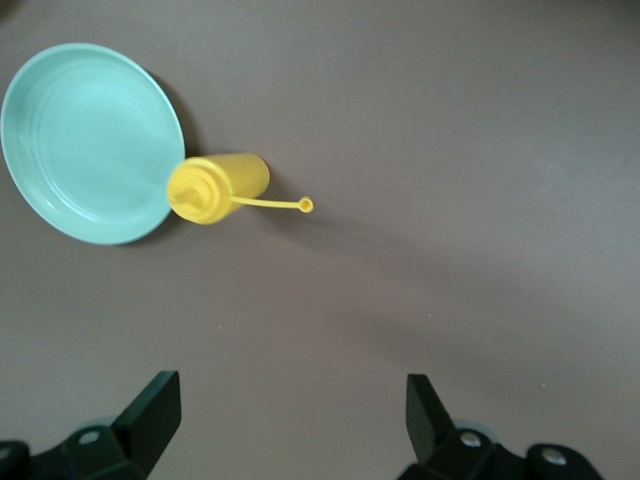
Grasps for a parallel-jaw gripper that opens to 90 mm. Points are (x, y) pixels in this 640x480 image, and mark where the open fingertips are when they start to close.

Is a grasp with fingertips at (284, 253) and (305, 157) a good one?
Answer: No

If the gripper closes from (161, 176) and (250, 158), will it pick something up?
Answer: Yes

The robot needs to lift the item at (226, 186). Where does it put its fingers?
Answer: [[205, 237], [220, 138]]

